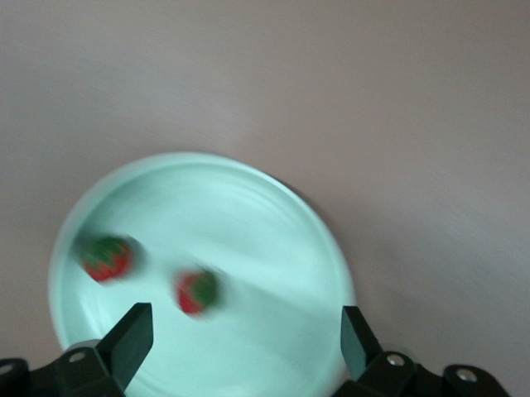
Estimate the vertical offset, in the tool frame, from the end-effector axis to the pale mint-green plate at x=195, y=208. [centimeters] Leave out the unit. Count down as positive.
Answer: -5.2
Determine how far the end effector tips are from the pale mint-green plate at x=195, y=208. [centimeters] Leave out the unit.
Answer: 8.9
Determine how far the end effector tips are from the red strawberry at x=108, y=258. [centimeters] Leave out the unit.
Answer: 10.9
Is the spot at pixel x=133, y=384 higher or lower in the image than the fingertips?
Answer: lower
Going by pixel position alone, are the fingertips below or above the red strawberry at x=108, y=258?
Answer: below
